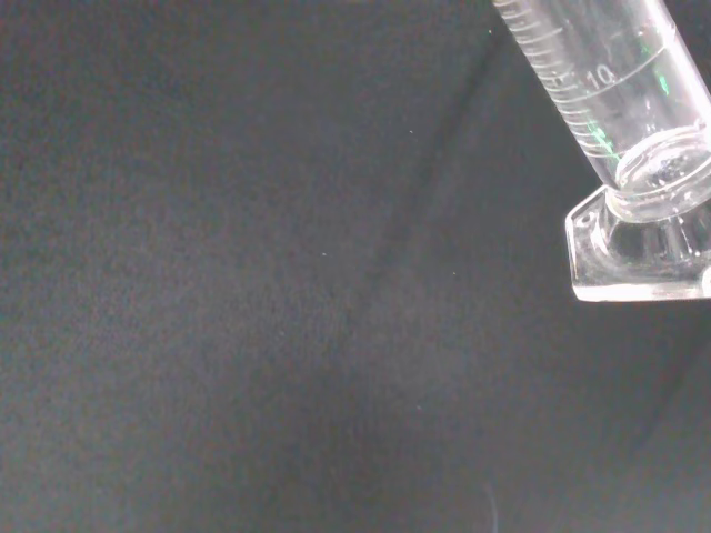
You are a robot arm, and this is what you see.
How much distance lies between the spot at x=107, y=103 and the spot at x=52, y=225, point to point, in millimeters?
roughly 53 millimeters
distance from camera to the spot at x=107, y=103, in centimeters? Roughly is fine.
26 centimeters, roughly.
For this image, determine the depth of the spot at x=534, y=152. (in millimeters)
About 339 millimeters.
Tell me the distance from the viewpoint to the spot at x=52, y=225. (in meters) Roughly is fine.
0.27 meters, roughly.
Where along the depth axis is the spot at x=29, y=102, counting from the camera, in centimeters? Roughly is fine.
Roughly 25 centimeters from the viewpoint.
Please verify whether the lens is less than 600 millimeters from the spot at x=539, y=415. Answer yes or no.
Yes.
